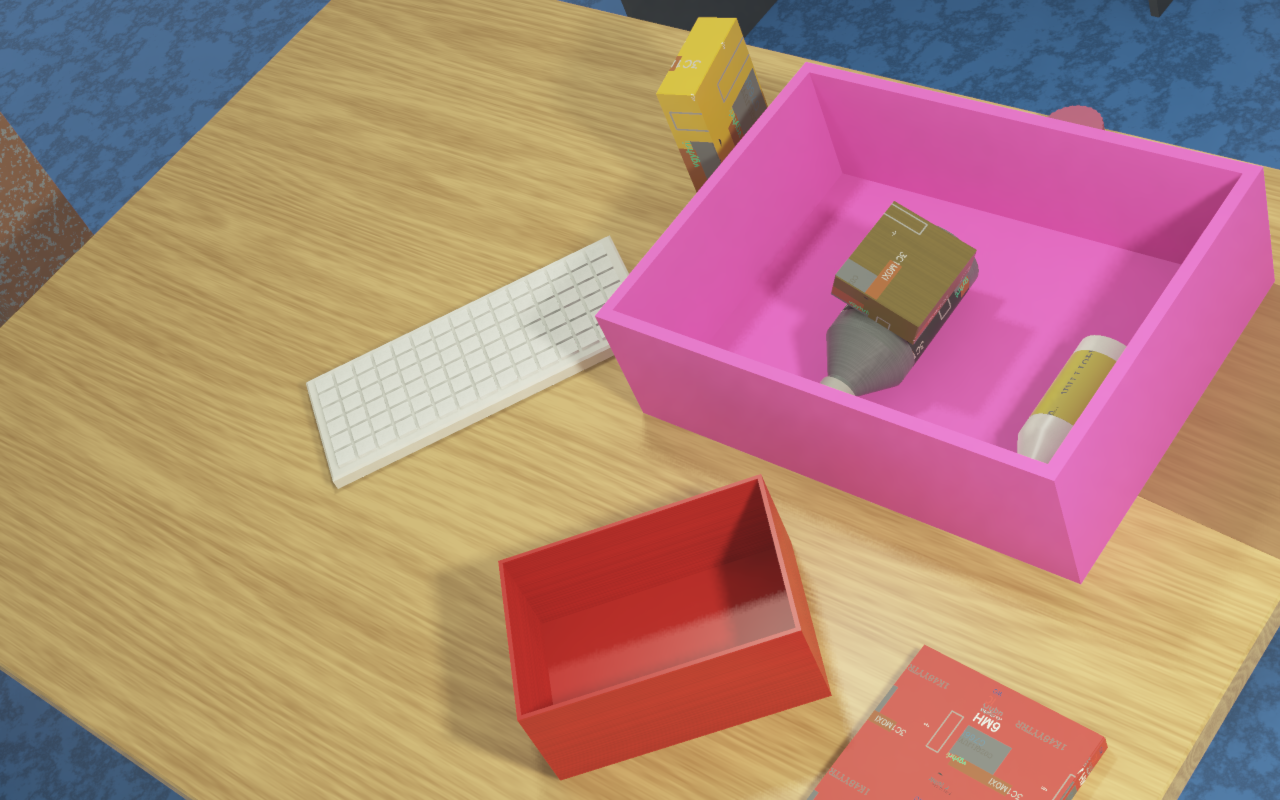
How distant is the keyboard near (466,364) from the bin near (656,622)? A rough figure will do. The distance is about 0.3 m.
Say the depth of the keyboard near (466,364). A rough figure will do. The camera is 1.6 m from the keyboard near (466,364).
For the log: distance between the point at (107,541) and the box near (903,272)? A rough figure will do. It comes to 0.7 m.
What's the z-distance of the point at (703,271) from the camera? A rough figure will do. 1.5 m, roughly.
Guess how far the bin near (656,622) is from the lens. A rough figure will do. About 1.4 m from the camera.
